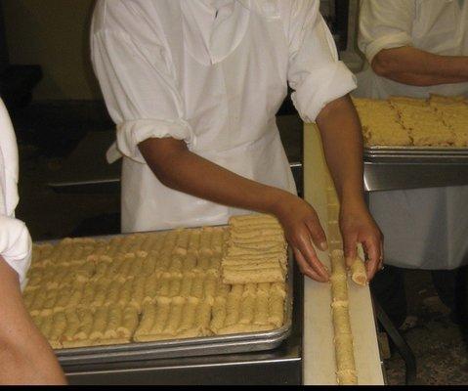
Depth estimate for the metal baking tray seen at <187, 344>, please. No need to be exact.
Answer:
1.8 metres.
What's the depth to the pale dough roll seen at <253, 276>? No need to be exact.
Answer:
1.9 metres.
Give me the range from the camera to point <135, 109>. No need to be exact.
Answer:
2.1 metres.
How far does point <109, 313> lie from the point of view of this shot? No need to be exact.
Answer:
1.9 metres.
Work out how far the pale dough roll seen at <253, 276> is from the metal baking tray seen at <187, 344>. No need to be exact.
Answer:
0.2 metres.
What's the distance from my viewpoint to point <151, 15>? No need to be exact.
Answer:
2.1 metres.
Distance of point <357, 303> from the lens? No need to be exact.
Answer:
1.8 metres.
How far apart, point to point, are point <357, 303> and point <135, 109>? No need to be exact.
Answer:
0.6 metres.
